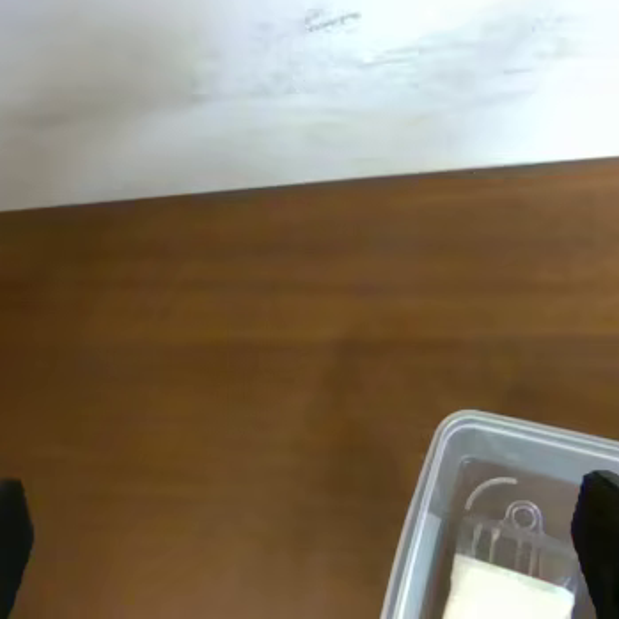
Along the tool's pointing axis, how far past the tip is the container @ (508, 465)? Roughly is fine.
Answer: 232 millimeters.
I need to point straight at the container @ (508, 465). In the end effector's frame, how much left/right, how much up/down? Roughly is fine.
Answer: Right: 137 millimeters, down: 201 millimeters.
